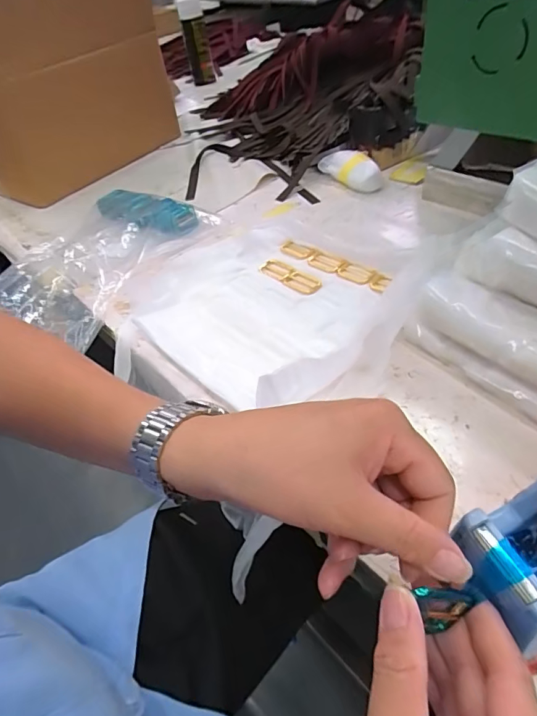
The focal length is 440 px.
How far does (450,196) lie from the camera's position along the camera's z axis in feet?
2.080

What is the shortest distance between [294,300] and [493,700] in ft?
1.340

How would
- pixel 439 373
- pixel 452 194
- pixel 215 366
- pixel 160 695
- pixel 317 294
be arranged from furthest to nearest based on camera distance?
pixel 452 194 > pixel 317 294 > pixel 215 366 > pixel 439 373 > pixel 160 695

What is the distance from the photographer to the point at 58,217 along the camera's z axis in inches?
29.80

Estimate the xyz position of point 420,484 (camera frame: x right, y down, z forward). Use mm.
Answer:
(81, 68, 235)

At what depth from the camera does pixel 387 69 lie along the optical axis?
813 millimetres

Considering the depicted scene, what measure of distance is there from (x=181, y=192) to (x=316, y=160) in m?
0.244

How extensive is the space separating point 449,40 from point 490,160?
226 millimetres

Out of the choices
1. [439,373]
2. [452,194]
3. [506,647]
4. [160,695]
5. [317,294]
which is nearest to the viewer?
[506,647]

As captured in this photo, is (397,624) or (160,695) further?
(160,695)

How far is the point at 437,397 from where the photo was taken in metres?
0.407

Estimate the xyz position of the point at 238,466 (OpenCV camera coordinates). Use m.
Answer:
(-0.014, 0.052, 0.212)

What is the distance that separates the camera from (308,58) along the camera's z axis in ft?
3.145

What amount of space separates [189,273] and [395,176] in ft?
1.295

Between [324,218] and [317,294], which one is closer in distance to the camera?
[317,294]

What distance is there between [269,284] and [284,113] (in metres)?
0.578

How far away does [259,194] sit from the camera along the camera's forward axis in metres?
0.740

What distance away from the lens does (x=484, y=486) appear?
13.57 inches

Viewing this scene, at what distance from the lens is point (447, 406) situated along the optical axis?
0.398 m

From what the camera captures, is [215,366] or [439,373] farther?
[215,366]

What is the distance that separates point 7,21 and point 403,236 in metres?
0.839

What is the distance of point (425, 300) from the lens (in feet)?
1.368

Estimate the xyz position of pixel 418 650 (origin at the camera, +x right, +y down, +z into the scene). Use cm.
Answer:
(6.5, 12.7, 19.1)
